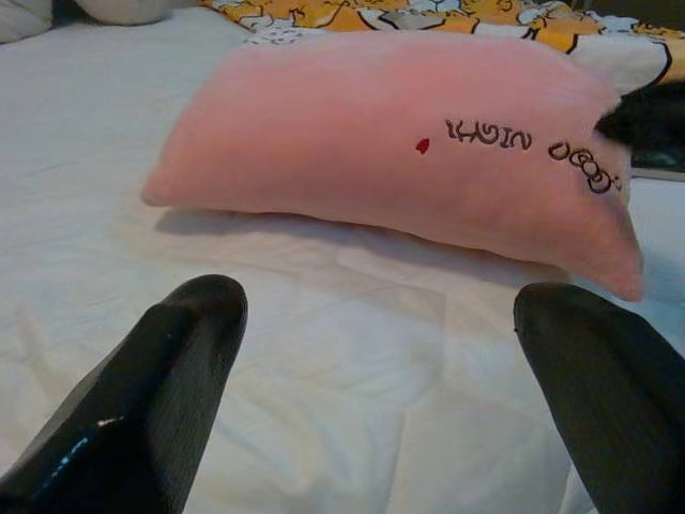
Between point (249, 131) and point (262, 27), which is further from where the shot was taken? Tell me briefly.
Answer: It would be point (262, 27).
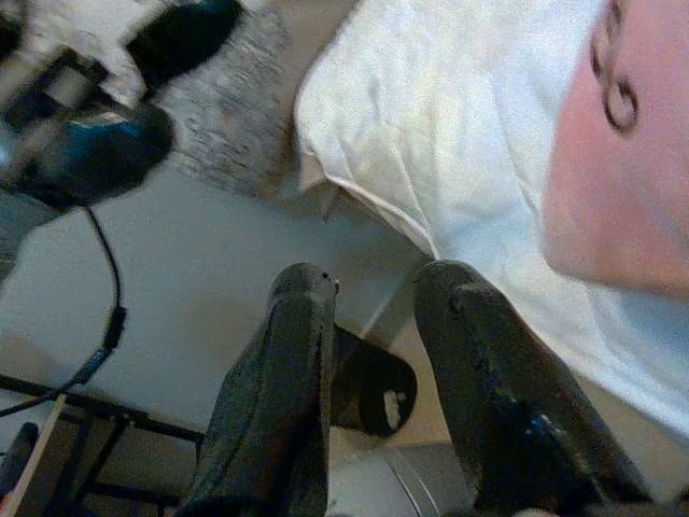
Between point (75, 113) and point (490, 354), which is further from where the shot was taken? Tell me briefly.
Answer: It would be point (75, 113).
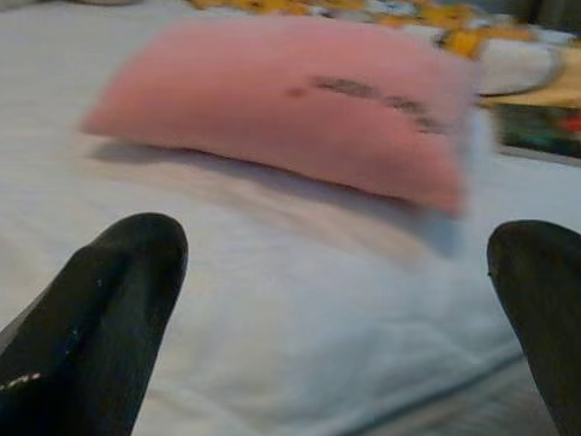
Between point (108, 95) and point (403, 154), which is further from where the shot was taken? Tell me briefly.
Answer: It would be point (108, 95).
